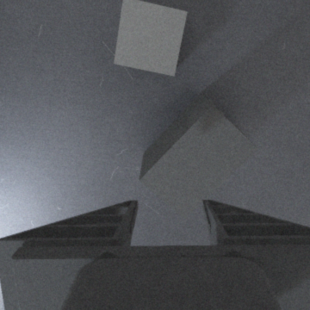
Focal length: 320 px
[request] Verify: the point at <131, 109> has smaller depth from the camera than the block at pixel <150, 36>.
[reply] no
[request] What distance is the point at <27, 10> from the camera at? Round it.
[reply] roughly 19 cm
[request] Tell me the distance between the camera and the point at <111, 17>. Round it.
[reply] roughly 19 cm
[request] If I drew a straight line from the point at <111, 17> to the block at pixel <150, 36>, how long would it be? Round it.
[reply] roughly 4 cm
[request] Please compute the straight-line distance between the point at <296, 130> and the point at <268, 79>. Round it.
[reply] roughly 4 cm
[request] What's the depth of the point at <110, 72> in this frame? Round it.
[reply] roughly 20 cm
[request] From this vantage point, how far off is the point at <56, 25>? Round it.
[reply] roughly 20 cm
